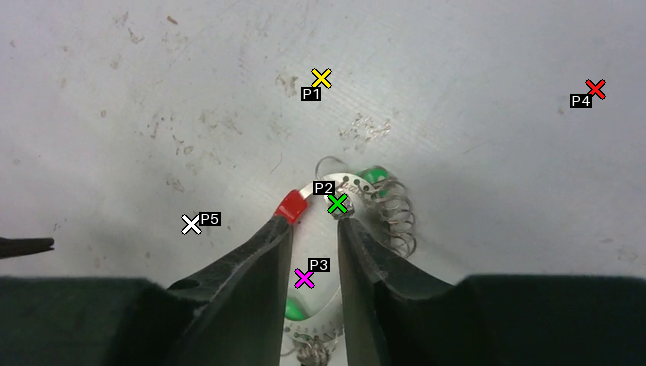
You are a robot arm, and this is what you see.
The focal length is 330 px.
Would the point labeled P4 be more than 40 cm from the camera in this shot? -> nope
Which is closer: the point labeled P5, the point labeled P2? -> point labeled P2
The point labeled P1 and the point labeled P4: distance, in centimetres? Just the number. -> 17.8
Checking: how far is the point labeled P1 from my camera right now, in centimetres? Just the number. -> 25.0
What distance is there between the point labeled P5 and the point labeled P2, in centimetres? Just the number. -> 13.3
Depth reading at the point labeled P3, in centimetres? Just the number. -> 26.3
